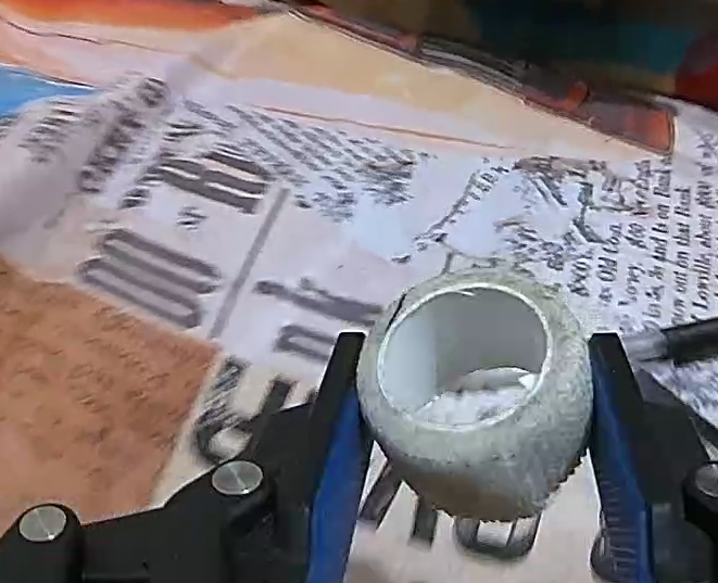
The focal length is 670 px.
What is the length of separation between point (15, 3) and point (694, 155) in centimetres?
39.2

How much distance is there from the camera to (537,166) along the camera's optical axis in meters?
0.284

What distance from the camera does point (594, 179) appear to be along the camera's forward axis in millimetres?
278

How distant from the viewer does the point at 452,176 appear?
28.3cm

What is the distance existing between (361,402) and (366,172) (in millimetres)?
194

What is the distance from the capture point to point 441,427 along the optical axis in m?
0.096

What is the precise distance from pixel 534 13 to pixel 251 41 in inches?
6.97

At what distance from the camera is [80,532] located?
76 mm

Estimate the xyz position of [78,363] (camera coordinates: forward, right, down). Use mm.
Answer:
(238, -107, 30)

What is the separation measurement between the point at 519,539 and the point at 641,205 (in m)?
0.155

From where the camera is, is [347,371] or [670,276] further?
[670,276]

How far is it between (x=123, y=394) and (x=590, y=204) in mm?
204

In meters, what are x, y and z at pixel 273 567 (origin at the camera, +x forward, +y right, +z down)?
(0.073, -0.011, 0.032)

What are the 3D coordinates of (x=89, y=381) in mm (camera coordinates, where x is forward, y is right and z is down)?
(235, -101, 36)

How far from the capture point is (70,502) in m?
0.211

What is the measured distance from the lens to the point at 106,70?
30.8 centimetres

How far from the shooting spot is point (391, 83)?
0.314 m

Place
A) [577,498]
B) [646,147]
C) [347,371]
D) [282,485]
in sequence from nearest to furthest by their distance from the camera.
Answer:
[282,485], [347,371], [577,498], [646,147]

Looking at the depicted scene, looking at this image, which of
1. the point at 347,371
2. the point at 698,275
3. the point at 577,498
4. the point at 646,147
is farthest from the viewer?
the point at 646,147

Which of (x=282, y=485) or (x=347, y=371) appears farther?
(x=347, y=371)

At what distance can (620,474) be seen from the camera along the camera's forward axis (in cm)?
8.1

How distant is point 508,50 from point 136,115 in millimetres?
241

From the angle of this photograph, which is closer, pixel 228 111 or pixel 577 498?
pixel 577 498
